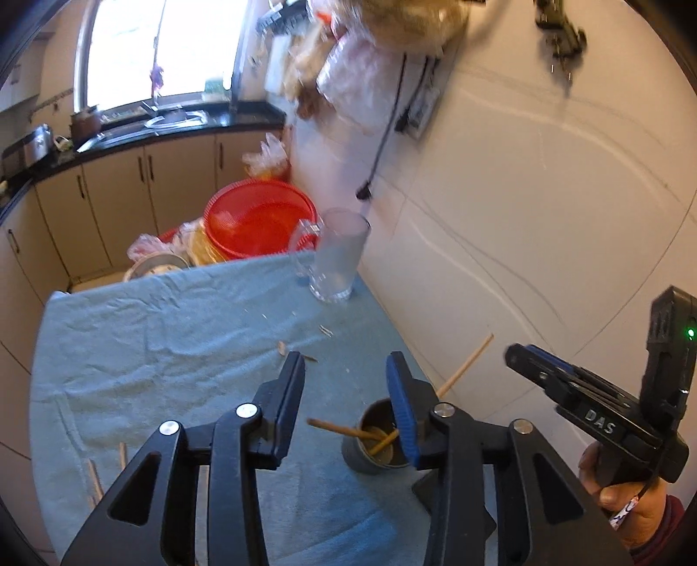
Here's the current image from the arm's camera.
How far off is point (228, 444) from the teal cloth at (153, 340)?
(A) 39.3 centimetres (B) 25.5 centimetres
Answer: A
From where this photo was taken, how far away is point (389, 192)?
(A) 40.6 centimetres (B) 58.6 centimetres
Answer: B
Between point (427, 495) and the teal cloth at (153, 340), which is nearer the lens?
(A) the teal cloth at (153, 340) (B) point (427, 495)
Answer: B
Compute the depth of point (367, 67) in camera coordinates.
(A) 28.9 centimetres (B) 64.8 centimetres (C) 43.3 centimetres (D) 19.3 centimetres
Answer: C
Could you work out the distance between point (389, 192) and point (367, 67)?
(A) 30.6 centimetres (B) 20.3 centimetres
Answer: A
